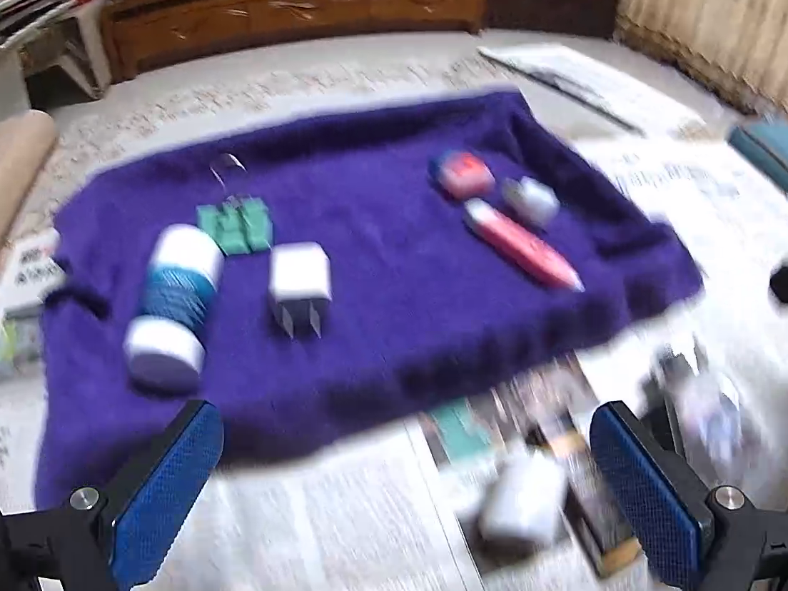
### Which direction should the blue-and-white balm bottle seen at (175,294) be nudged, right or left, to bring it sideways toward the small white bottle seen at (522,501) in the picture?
right

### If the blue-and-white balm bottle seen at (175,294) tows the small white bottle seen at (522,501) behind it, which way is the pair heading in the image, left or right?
left

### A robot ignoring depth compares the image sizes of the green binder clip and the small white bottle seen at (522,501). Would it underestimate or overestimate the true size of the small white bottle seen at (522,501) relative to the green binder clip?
overestimate

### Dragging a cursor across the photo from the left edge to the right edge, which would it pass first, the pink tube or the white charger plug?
the white charger plug

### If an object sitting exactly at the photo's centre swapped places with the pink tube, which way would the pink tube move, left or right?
left

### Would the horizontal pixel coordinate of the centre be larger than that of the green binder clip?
yes

